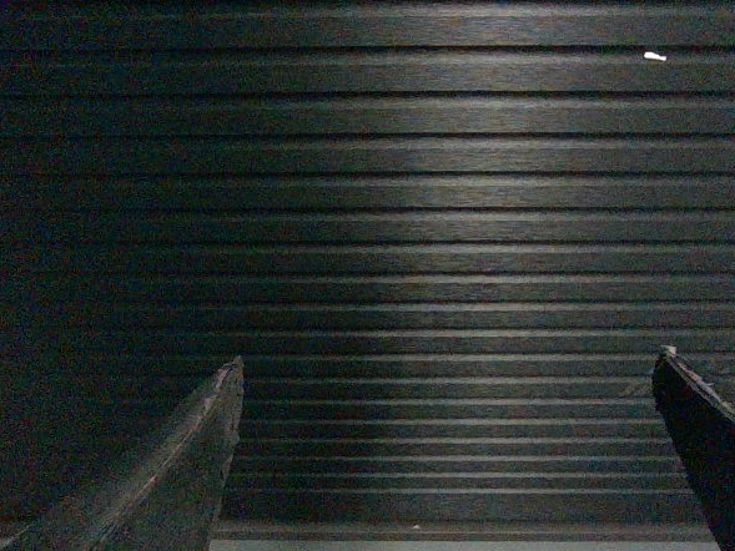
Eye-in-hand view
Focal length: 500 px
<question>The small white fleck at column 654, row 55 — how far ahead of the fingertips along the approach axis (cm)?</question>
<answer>19.7 cm.</answer>
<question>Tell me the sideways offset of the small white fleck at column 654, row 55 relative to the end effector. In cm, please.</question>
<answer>11.7 cm right.</answer>
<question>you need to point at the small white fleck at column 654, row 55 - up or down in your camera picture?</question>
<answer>Up.</answer>
